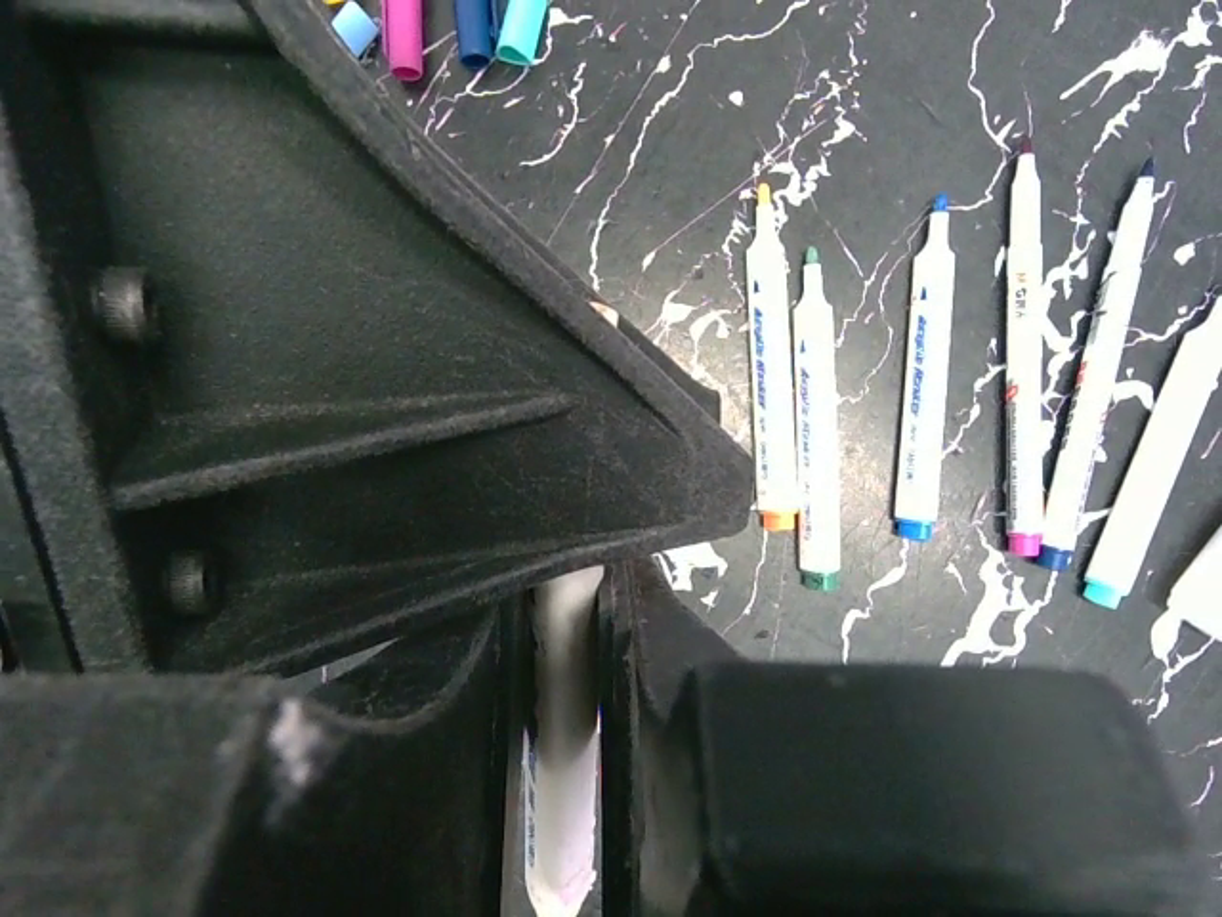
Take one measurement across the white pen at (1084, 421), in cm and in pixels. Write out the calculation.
Actual size ≈ 13.5 cm
Edges: (1049, 569), (1149, 160)
Size in pixels = √((1149 − 1049)² + (569 − 160)²) = 421 px
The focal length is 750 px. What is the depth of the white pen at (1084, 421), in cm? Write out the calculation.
Distance from the camera = focal length × actual size / size in pixels = 750 × 13.5 / 421 = 24.0 cm
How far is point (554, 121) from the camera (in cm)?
25.2
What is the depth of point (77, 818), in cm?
3.0
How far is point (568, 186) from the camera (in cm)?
25.2
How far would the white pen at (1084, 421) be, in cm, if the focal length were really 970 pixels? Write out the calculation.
Distance from the camera = focal length × actual size / size in pixels = 970 × 13.5 / 421 = 31.1 cm
